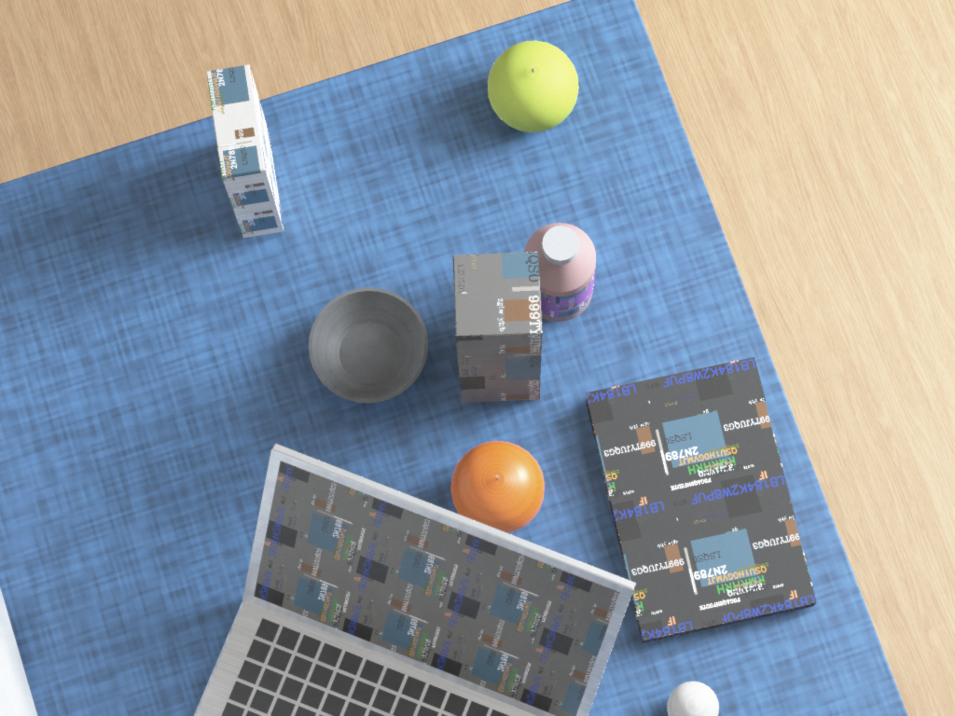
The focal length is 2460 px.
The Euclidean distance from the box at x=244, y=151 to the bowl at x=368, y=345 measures 22 cm.
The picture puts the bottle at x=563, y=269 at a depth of 205 cm.
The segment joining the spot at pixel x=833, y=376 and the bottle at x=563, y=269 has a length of 81 cm.
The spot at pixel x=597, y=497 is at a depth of 211 cm.
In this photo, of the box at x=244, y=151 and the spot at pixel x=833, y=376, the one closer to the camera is the box at x=244, y=151.
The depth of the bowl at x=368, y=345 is 215 cm.
